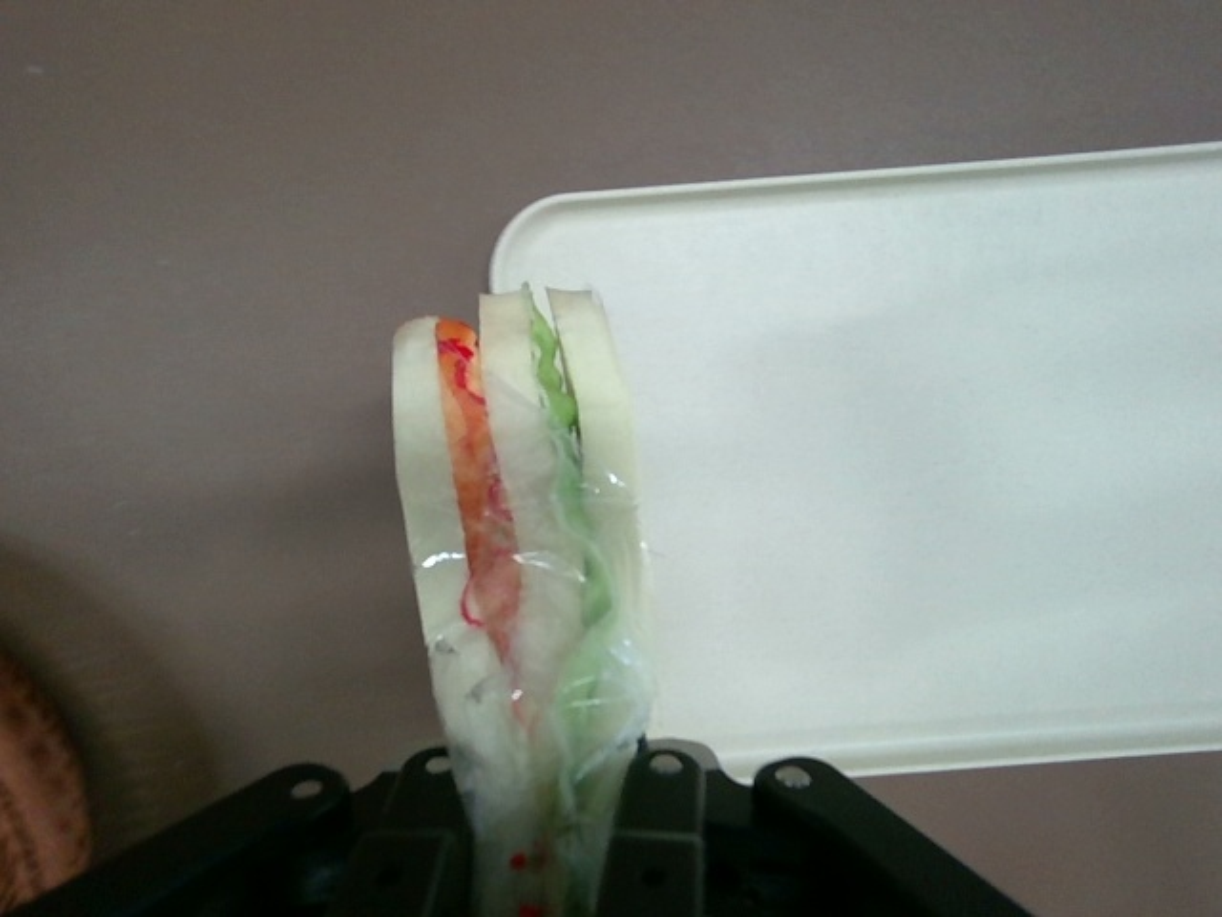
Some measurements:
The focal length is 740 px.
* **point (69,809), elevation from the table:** 1.7 in
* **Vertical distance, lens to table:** 12.8 in
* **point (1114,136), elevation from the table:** 0.0 in
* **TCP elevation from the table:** 6.7 in
